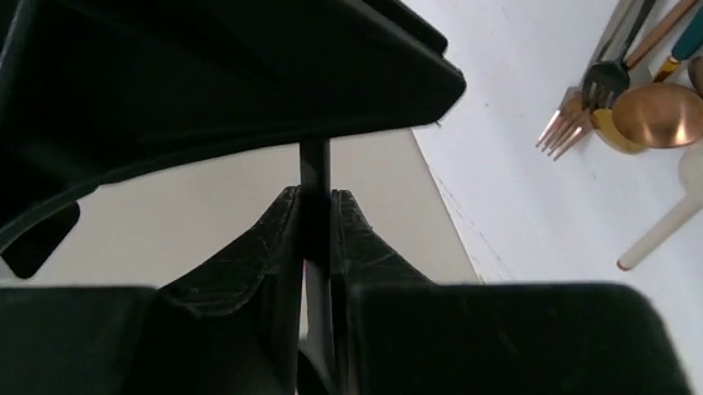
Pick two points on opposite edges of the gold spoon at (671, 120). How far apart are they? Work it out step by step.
True size ≈ 3.9 cm
Opposite edges: (668, 84), (674, 146)
Size in pixels = sqrt((674 - 668)^2 + (146 - 84)^2) = 62 px
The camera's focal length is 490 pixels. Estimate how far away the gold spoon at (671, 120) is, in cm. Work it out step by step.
Distance = focal length * true size / size in pixels = 490 * 3.9 / 62 = 30.8 cm
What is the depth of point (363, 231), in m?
0.10
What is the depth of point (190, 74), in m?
0.10
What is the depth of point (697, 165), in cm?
28.7
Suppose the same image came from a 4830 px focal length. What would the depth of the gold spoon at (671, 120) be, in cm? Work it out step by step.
Distance = focal length * true size / size in pixels = 4830 * 3.9 / 62 = 303.8 cm
